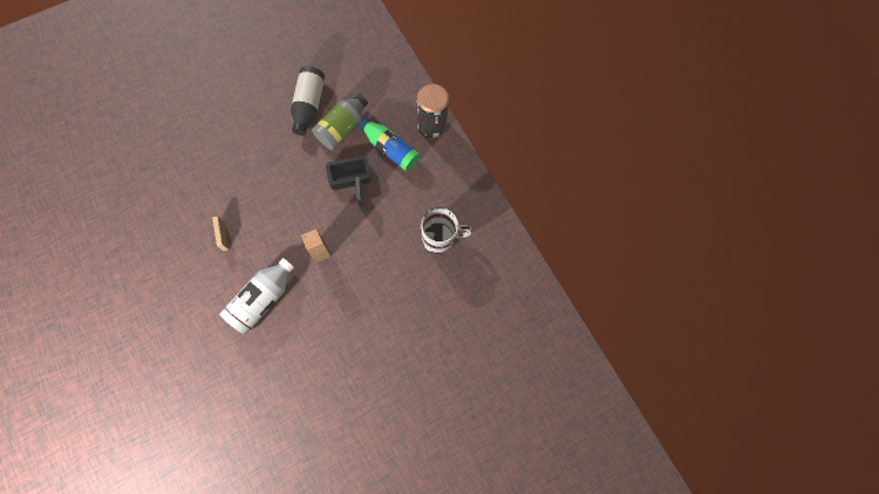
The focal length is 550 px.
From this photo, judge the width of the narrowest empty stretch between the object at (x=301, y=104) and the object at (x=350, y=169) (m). 0.086
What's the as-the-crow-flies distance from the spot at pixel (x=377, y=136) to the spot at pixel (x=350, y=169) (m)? 0.091
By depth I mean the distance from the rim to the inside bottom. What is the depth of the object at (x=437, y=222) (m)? 0.088
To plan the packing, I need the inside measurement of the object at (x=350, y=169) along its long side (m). 0.075
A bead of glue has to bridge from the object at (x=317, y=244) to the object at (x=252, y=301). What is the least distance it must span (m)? 0.041
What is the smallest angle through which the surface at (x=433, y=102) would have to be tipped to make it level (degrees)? 2
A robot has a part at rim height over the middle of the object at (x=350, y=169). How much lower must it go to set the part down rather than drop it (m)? 0.021
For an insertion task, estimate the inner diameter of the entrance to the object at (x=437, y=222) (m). 0.068
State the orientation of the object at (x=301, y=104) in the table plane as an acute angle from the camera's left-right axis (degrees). 82
